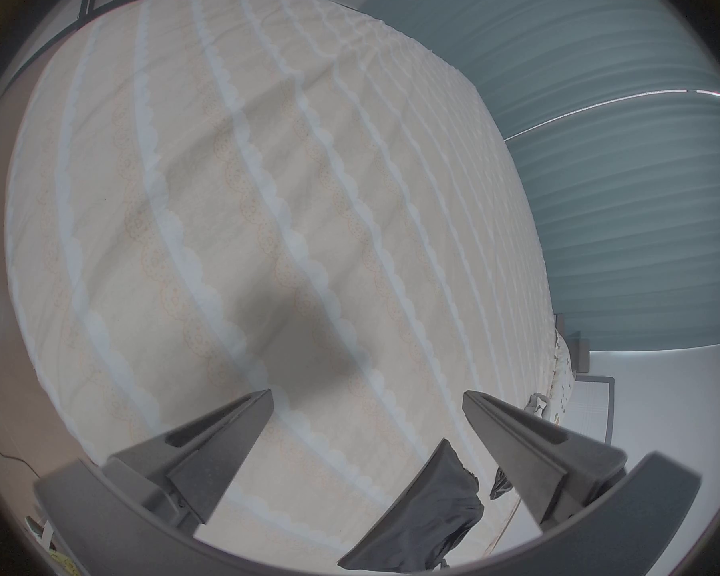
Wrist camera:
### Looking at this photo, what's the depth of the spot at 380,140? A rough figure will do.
0.22 m

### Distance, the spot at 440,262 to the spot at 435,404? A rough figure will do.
0.18 m

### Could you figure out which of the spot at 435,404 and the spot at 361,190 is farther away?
The spot at 435,404

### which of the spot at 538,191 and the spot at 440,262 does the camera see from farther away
The spot at 538,191

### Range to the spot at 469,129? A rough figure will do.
0.43 m

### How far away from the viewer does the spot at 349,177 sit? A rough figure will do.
0.19 m

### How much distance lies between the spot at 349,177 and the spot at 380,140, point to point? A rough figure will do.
0.08 m

